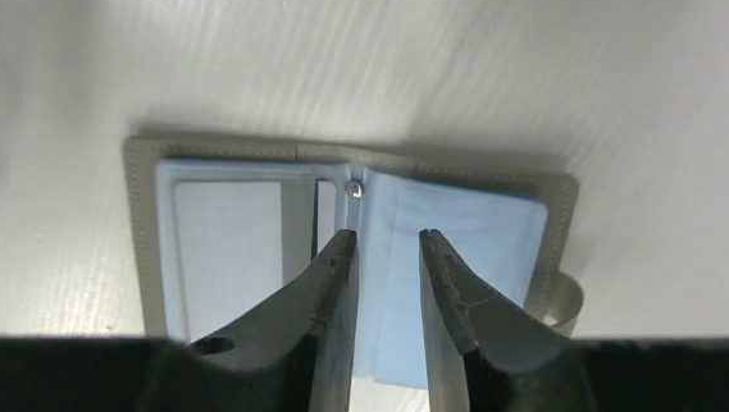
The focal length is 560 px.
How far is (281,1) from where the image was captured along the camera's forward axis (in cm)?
17.0

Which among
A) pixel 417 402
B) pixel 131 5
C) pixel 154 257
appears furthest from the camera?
pixel 417 402

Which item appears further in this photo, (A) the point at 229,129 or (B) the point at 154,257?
(B) the point at 154,257

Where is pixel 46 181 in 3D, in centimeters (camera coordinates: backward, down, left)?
(-19.9, -0.9, 11.1)

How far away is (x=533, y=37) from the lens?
0.17 metres

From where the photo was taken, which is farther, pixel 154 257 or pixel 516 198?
pixel 154 257

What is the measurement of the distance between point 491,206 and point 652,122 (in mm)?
65

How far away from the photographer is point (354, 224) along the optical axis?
19.9 cm

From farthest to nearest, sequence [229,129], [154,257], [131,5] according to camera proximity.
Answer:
[154,257], [229,129], [131,5]

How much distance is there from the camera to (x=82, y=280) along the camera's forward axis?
221 mm

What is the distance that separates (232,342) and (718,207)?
20.3cm

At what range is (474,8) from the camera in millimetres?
171

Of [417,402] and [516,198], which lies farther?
[417,402]

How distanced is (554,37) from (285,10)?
3.43 inches

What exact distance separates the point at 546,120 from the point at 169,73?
0.419 ft

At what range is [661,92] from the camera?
0.18 meters

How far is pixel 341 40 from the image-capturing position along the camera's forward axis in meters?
0.18

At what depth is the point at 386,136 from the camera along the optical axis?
0.19 meters

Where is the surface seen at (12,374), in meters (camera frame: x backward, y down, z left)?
(-0.035, 0.010, 0.021)

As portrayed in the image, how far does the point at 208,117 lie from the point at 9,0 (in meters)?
0.07

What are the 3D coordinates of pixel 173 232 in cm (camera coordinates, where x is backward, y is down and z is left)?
(-20.7, 0.9, 7.0)

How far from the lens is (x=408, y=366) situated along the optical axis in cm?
23.0

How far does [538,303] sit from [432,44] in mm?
115
